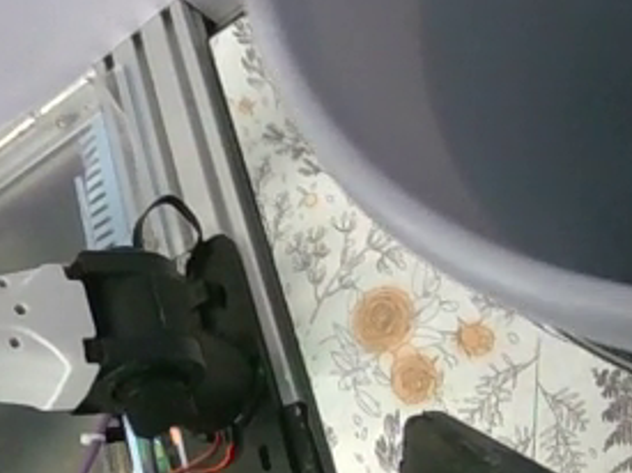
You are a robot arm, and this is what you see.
### Say how far the spot at 375,320 is from the spot at 173,467. (Unit: centimetres) Tell me briefly.
Approximately 16 cm.

### I want to know how far the spot at 449,354 is from the camera. (Unit: centimetres) Tell me briefly.
56 cm from the camera.

### Work out how far the spot at 152,92 is from the camera's viewpoint. (Unit: centimetres) Tell me briefly.
It's 74 cm away.

### Does the gap between the lens and the spot at 24,324 exceed 100 cm?
No.

### What distance is there between the spot at 577,301 and the spot at 152,92? (Unit: centimetres) Tell me briefly.
About 61 cm, straight-line.

